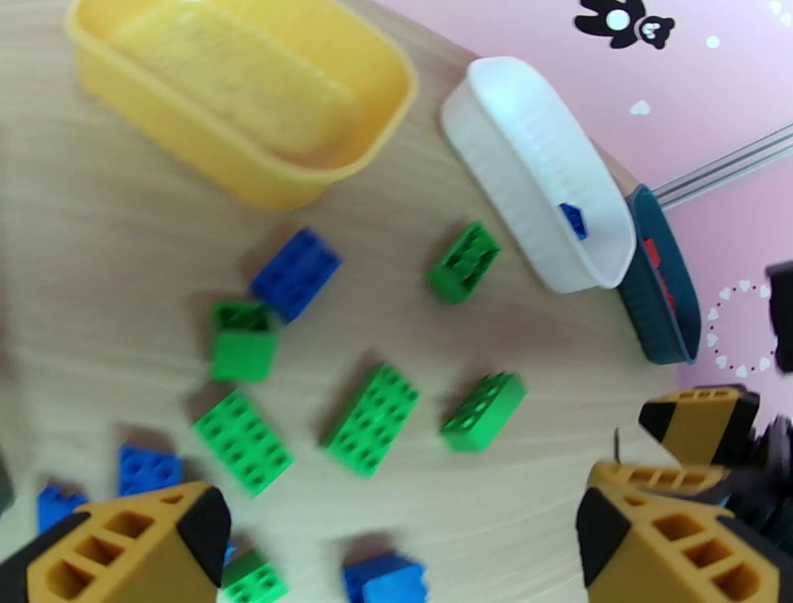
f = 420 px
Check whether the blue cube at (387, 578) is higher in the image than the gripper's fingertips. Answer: No
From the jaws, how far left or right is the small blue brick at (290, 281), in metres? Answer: Left 0.062 metres
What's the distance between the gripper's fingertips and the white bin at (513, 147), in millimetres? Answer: 296 millimetres
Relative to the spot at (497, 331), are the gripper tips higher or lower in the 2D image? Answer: Lower
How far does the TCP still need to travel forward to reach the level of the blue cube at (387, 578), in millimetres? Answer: 47 millimetres
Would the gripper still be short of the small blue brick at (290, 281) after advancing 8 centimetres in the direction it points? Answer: Yes
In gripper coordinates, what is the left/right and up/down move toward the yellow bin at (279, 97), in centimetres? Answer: Left 9.0 centimetres; up 10.0 centimetres
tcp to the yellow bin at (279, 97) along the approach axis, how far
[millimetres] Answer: 252 millimetres
